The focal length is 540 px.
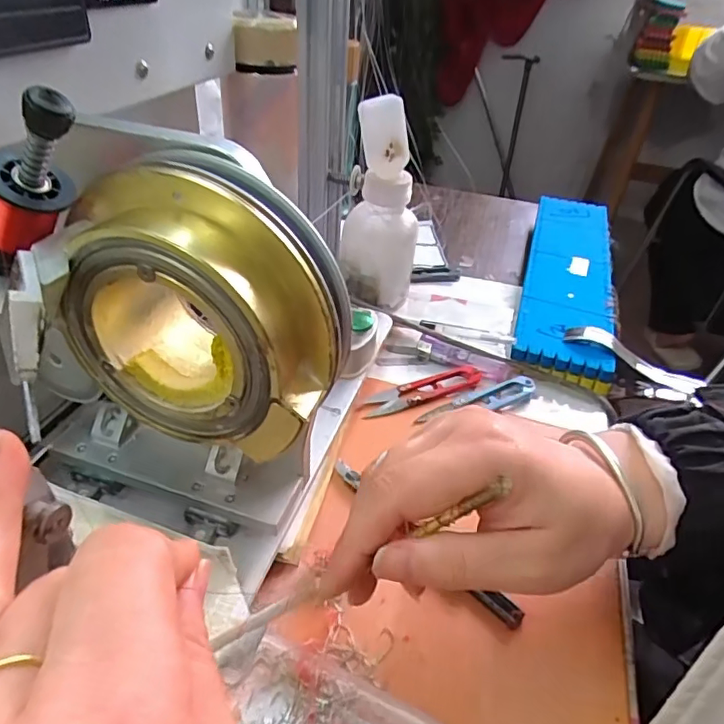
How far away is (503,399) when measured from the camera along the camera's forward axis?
0.41 meters

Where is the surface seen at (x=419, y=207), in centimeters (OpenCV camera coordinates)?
(7.3, -19.5, 68.2)

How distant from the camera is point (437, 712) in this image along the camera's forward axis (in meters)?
0.24

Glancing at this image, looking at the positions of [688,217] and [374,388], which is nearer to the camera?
[374,388]

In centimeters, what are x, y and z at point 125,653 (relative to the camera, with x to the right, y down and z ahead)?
(-4.4, 5.4, 10.0)

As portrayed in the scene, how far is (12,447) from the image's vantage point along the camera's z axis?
5.60 inches

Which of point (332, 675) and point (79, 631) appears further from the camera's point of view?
point (332, 675)

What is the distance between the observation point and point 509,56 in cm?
153.6

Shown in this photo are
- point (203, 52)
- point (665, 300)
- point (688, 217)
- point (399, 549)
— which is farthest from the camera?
point (665, 300)

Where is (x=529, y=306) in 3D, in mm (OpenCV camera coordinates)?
(149, -50, 479)

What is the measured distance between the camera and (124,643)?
0.332 ft

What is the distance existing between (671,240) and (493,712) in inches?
55.81

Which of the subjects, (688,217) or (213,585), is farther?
(688,217)

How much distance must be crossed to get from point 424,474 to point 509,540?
41 millimetres

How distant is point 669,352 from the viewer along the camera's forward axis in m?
1.56

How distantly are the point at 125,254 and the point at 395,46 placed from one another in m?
1.67

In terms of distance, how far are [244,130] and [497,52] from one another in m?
1.41

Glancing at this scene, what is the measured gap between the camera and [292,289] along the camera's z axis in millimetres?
192

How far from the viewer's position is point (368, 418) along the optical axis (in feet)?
1.27

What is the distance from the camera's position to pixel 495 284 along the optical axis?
0.56m

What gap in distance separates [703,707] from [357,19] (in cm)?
57.0

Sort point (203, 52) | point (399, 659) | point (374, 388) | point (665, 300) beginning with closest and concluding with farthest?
point (399, 659) → point (203, 52) → point (374, 388) → point (665, 300)

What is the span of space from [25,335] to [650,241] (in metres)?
1.57
